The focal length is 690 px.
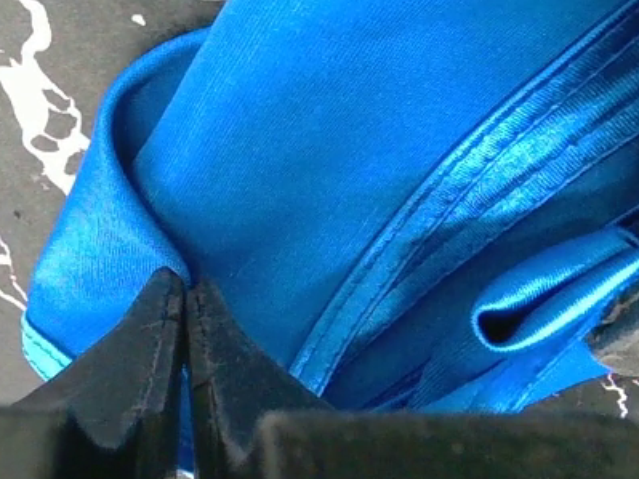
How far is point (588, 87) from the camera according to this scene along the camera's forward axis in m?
0.127

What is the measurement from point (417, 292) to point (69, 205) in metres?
0.075

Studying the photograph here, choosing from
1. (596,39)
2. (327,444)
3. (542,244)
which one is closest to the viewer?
(327,444)

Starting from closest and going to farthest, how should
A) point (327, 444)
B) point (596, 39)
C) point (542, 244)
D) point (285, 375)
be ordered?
point (327, 444), point (285, 375), point (596, 39), point (542, 244)

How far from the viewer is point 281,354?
15.8cm

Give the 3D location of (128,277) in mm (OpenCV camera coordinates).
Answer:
(-39, 8, 139)

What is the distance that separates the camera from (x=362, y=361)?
15.9cm

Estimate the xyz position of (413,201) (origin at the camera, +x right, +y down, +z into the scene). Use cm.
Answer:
(1.8, -0.8, 14.1)

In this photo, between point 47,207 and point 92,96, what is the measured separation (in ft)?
0.107

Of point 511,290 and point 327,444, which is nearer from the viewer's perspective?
point 327,444

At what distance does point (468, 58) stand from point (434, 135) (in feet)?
0.051

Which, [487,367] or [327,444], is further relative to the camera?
[487,367]

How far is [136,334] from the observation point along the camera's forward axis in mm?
103

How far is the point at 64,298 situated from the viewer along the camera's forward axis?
5.64 inches

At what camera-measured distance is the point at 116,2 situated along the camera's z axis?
0.405ft

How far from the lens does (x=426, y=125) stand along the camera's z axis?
13.3 centimetres

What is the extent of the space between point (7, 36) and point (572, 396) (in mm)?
153

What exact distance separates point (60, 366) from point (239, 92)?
73 mm

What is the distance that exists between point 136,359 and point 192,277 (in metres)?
0.053

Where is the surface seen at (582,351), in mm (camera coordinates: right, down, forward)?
(54, 23, 157)

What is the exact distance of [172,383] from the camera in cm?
8.6

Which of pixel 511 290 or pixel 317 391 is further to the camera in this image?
pixel 317 391

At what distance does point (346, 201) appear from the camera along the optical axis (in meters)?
0.141
